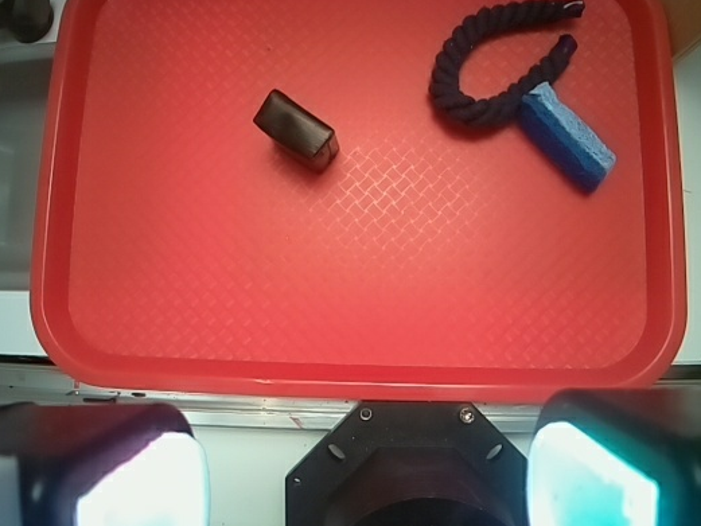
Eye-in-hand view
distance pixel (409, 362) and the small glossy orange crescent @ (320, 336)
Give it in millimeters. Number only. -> Not in the image.
